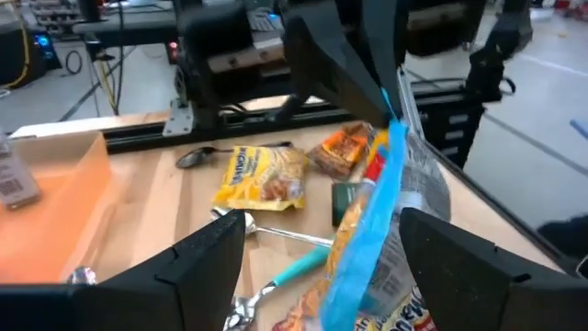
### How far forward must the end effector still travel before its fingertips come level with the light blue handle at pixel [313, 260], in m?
0.167

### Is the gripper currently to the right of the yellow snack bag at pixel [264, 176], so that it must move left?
yes

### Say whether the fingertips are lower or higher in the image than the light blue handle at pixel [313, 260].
higher

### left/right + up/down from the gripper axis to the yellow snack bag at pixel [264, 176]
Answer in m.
left by 0.055 and down by 0.091

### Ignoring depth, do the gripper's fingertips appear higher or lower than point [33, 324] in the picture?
higher

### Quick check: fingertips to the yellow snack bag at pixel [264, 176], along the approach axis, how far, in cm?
27.6

